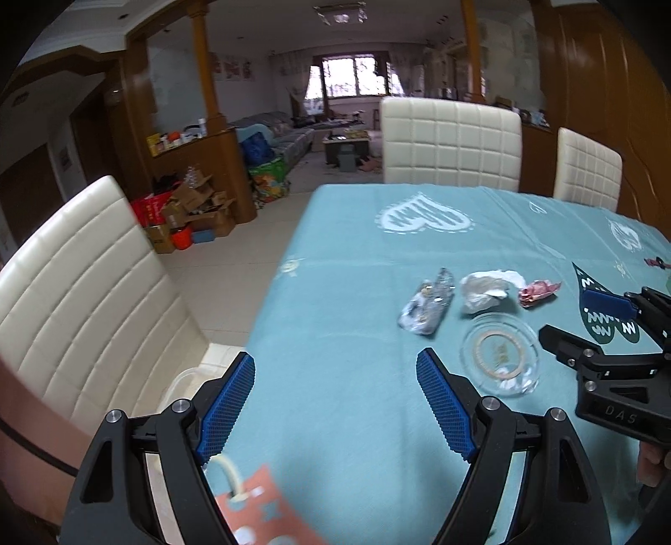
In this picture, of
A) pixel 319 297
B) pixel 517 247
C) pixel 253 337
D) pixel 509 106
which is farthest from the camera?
pixel 509 106

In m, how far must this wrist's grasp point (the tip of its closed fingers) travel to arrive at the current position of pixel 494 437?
0.089

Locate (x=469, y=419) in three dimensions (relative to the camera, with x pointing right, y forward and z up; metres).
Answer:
(0.042, 0.065, -0.042)

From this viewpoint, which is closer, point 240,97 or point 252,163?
point 252,163

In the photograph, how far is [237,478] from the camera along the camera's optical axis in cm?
14.6

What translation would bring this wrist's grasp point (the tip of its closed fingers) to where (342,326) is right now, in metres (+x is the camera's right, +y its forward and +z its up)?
(0.007, 0.123, -0.007)

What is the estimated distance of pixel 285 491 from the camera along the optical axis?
0.458 feet

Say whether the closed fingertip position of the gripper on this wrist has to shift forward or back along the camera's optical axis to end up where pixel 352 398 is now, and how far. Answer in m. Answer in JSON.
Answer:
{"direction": "forward", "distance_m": 0.066}

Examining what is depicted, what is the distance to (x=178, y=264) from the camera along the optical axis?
1.828 m

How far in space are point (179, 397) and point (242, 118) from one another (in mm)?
4327

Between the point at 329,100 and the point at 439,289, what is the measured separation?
19.375ft

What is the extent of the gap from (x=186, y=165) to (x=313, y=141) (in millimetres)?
2812

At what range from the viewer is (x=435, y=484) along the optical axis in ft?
0.433

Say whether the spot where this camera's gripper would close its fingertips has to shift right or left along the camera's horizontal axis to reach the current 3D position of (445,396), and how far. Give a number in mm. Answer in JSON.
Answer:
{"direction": "right", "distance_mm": 40}

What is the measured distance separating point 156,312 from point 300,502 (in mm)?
483

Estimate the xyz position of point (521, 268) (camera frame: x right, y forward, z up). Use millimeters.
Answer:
(256, 288, 23)

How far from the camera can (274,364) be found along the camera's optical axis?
227mm

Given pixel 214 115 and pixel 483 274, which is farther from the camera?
pixel 214 115

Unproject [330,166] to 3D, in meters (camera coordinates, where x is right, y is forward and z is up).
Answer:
(-0.069, 3.161, 1.565)

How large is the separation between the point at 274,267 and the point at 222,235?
0.772 metres

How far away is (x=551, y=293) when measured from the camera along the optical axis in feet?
0.756

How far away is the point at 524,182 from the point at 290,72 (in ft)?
16.867

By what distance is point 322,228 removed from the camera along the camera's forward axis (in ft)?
1.328

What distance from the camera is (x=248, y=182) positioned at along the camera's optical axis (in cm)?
206.9

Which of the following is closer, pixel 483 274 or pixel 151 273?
pixel 483 274

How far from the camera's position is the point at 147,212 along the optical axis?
69.67 inches

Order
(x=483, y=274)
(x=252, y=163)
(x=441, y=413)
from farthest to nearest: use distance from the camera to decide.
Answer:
(x=252, y=163)
(x=483, y=274)
(x=441, y=413)
